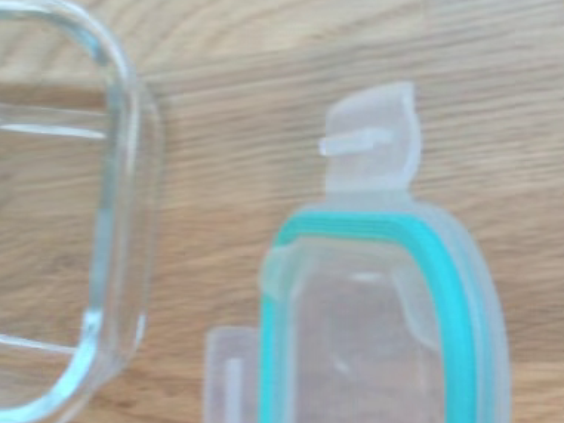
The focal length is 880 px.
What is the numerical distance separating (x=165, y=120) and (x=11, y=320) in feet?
0.292

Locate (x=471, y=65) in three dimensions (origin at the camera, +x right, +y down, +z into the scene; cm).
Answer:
(5.8, -4.5, 27.0)

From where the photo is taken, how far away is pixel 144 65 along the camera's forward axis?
0.306 meters

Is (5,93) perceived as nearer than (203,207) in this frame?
No

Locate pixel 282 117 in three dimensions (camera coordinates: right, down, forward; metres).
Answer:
(0.000, -0.031, 0.288)

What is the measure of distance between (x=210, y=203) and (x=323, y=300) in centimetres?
5.2

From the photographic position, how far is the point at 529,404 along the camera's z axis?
259mm

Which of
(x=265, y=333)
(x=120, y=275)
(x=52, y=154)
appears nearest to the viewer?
(x=120, y=275)

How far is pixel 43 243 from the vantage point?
1.024ft

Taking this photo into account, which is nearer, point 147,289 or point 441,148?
point 441,148

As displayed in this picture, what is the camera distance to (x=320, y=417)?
0.274 metres

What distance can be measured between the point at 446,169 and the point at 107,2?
0.440ft

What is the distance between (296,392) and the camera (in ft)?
0.907

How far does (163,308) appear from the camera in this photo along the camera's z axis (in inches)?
11.70

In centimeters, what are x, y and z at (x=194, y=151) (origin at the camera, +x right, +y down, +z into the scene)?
(-2.9, -2.0, 29.7)

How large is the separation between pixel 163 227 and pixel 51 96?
6.4 cm

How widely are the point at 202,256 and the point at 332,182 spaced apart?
5.0cm

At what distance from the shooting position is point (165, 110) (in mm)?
302

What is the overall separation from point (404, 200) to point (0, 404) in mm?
154

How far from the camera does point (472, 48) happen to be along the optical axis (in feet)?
0.887

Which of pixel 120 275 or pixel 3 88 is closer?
pixel 120 275

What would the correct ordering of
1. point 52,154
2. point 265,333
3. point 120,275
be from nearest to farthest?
point 120,275, point 265,333, point 52,154

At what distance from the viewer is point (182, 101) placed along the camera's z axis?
0.984ft
